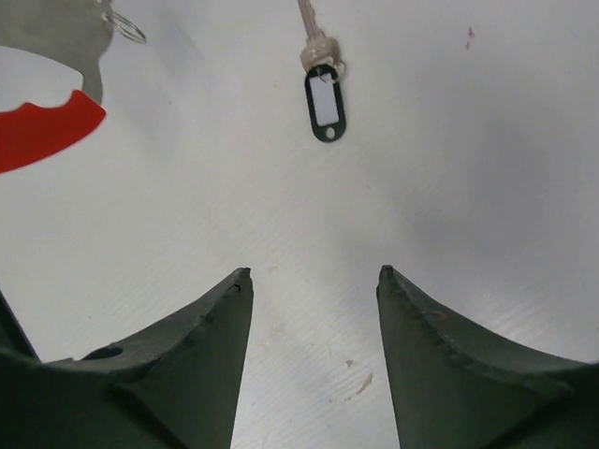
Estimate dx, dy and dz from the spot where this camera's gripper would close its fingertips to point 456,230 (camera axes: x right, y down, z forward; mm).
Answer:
(85, -16, 80)

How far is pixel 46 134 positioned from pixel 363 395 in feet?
0.768

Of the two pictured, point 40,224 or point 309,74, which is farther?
point 40,224

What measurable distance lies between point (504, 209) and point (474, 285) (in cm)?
4.6

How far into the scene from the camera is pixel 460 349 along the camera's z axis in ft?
0.241

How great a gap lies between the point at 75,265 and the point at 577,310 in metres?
0.356

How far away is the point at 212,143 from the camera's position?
28.6 centimetres

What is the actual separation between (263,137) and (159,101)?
0.090 metres

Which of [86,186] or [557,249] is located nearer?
[557,249]

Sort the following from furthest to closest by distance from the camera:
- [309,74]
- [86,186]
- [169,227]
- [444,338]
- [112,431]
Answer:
[86,186] > [169,227] > [309,74] > [444,338] > [112,431]

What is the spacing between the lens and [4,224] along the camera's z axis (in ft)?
1.198

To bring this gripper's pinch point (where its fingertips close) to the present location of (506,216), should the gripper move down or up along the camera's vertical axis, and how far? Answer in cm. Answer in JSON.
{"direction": "up", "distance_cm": 2.4}

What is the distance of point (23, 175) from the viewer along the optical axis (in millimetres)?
355

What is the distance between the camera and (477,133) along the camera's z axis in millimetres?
224

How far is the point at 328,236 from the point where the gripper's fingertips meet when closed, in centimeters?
11.0

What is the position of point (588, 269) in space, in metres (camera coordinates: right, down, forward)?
(0.153, 0.024, 0.206)

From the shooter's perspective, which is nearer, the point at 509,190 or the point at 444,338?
the point at 444,338

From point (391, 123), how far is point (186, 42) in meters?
0.160

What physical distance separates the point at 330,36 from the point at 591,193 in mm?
175

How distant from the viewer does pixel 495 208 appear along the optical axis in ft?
0.726

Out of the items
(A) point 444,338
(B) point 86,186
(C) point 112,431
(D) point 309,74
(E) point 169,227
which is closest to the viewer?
(C) point 112,431

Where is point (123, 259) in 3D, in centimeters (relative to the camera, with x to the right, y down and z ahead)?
(-13.6, 2.7, 31.8)

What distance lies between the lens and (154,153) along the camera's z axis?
30.4cm

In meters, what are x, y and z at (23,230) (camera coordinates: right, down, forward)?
(-0.237, 0.005, 0.356)

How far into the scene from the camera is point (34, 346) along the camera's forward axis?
356mm

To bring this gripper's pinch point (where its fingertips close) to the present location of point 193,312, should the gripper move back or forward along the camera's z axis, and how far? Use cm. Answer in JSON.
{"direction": "back", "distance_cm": 4.9}

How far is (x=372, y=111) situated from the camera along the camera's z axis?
245mm
